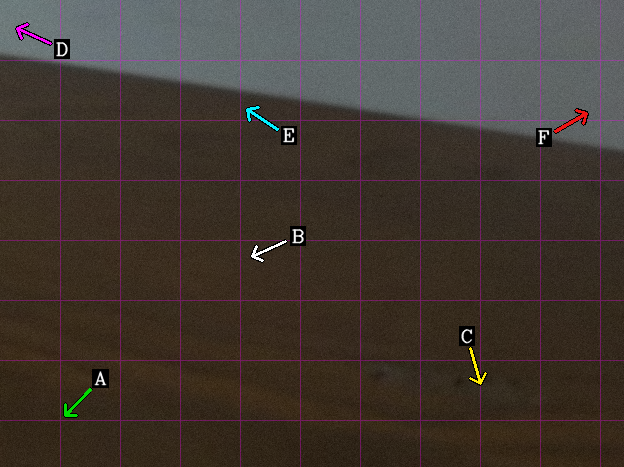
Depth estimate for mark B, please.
about 41.1 cm

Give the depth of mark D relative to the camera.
about 58.8 cm

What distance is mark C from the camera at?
about 35.0 cm

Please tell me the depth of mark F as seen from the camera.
about 59.8 cm

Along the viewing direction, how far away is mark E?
about 57.6 cm

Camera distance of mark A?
about 29.6 cm

